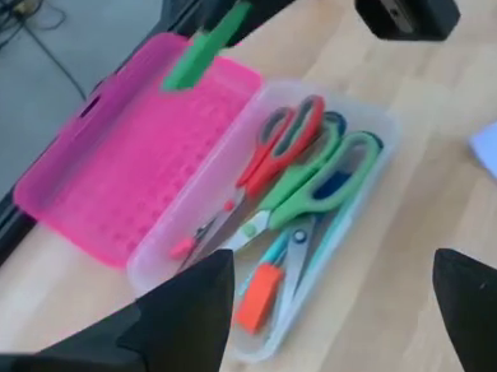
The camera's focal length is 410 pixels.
If the green eraser located at (209, 42) gets picked up only if it is not farther from the camera than the scissors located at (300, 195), does the green eraser located at (209, 42) get picked up?
Yes

A list sorted from nearest to farthest from the camera puts the green eraser located at (209, 42) before the scissors. Is that order correct or wrong?
Correct

If the camera photo were rotated 360 degrees, which side of the scissors would the green eraser located at (209, 42) appear on: left or right?
Left

